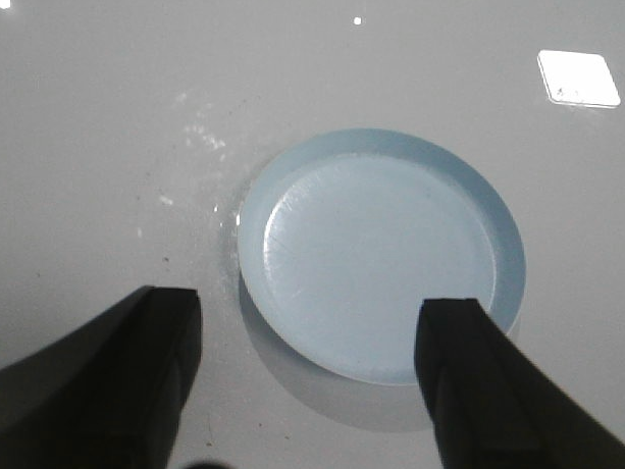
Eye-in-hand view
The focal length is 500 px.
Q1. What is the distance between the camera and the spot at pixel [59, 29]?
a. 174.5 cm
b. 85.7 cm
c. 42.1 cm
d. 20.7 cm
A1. c. 42.1 cm

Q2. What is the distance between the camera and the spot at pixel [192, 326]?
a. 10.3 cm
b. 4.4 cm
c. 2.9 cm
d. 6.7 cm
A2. a. 10.3 cm

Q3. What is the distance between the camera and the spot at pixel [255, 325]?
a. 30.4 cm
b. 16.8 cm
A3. a. 30.4 cm

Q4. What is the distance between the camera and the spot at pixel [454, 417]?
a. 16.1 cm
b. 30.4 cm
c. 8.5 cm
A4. c. 8.5 cm

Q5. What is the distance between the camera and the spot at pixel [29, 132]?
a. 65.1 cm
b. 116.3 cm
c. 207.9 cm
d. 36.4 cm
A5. d. 36.4 cm

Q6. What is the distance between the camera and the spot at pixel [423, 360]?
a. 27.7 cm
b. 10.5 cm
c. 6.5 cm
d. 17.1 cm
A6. b. 10.5 cm

